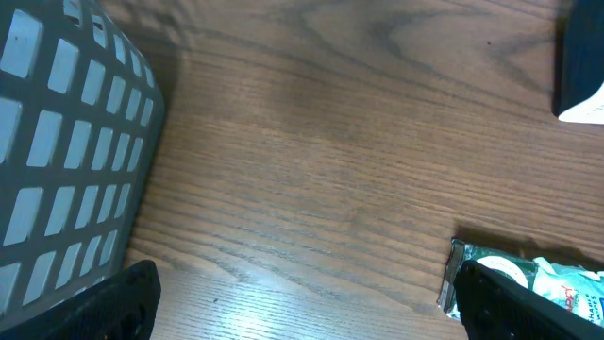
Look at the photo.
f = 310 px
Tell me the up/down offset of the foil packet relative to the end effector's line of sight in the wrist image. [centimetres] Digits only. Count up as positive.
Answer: -11.4
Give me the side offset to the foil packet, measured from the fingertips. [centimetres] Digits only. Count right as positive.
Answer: +21.0
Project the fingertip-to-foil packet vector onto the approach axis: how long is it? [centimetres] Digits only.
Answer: 10.6
